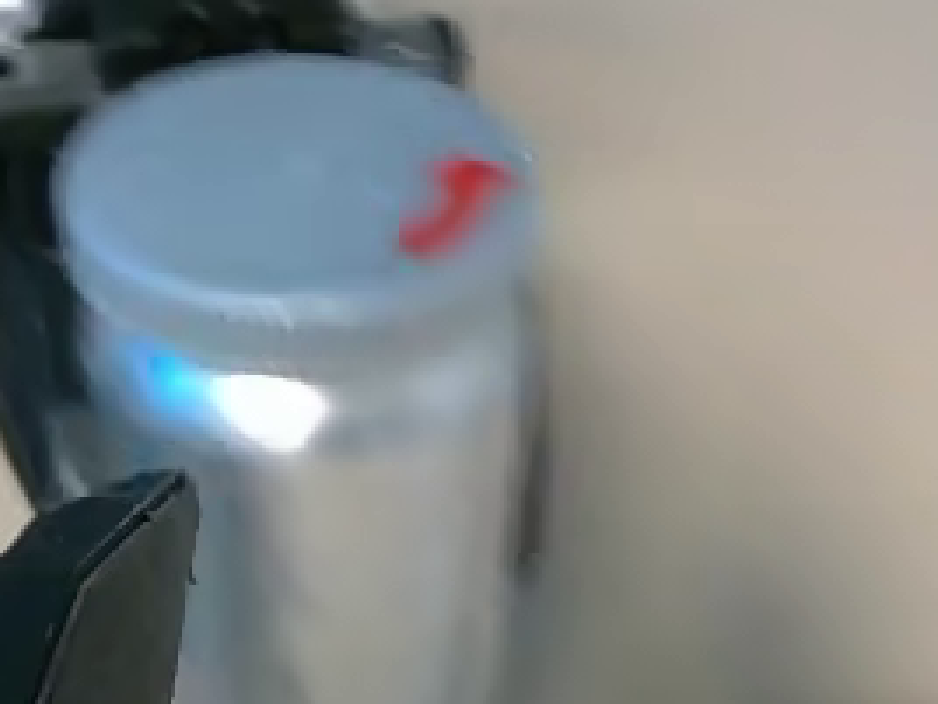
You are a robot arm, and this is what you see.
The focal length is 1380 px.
open gripper how much for the round grey cap at (257, 204)?
4.8 cm

How far back from the lens is the red arrow?
14.2 cm

depth of the round grey cap at (257, 204)
13.8 cm

In three-dimensional space, how far apart are the red arrow at (467, 180) and the round grey cap at (257, 204)?
2.2 cm

